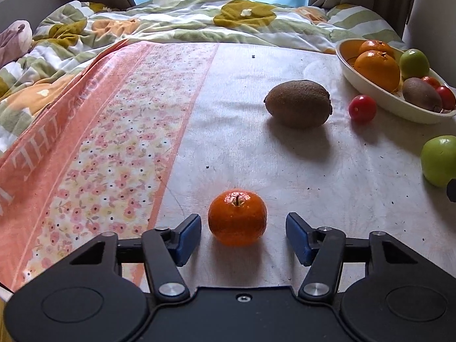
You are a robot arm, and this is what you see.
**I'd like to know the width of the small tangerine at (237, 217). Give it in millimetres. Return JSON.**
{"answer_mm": 36}

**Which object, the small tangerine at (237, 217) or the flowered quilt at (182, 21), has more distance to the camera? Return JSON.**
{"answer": "flowered quilt"}

